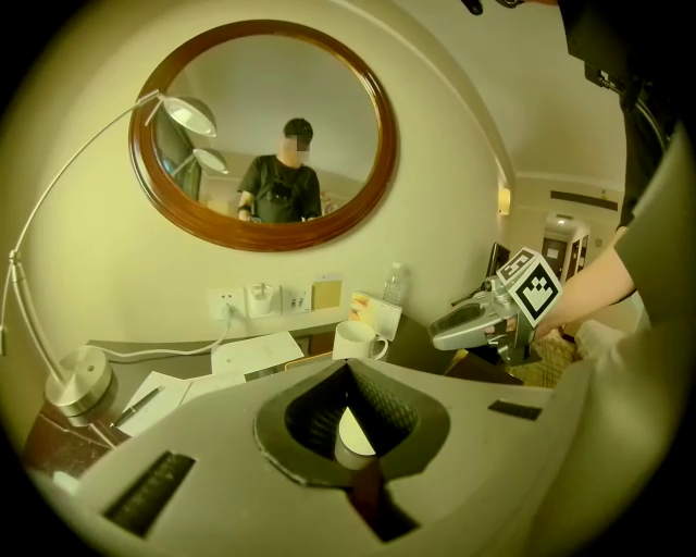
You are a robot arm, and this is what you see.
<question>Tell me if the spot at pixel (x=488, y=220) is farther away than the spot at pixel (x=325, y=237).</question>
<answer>yep</answer>
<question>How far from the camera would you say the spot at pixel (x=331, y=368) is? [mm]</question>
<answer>94 millimetres</answer>
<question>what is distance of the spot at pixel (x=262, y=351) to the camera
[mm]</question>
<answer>362 millimetres</answer>
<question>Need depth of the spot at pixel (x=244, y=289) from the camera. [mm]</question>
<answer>390 millimetres</answer>
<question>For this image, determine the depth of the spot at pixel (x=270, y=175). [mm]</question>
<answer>352 millimetres</answer>
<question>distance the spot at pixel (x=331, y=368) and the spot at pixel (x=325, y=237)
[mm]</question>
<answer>391 millimetres</answer>
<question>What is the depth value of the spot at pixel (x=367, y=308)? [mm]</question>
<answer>526 millimetres</answer>
